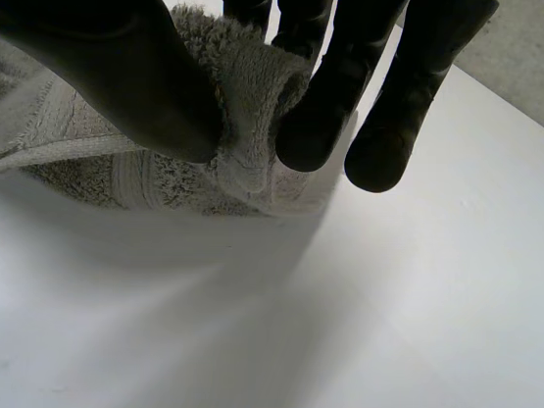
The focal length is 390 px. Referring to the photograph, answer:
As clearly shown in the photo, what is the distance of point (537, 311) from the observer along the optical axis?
30.7 centimetres

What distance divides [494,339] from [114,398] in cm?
24.4

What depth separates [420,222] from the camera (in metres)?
0.321

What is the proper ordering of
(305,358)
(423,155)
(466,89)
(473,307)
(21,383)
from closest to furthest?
(21,383) < (305,358) < (473,307) < (423,155) < (466,89)

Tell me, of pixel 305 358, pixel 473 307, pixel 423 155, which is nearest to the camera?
pixel 305 358

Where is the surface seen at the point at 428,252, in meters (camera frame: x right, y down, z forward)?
(0.119, 0.037, 0.301)

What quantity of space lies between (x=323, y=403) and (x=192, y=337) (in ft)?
0.243

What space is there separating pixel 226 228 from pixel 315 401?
10.6 centimetres

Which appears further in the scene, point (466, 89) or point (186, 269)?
point (466, 89)

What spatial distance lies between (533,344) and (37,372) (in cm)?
30.9

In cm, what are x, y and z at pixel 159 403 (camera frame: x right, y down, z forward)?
(-4.9, 8.7, 16.8)

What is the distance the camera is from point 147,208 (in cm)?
21.9

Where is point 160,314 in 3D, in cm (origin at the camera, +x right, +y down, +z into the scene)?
(-5.6, 5.5, 19.1)

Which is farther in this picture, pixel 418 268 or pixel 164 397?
pixel 418 268

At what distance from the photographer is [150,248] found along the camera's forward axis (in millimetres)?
209

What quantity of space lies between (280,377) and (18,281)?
0.134 metres

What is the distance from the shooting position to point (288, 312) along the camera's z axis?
21.9 centimetres

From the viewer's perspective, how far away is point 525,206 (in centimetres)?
40.6

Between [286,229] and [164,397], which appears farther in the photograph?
[286,229]

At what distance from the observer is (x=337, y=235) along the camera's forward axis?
27.3 cm

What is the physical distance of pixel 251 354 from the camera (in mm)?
198

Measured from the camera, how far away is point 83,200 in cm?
20.3

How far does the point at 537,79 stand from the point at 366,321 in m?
0.564
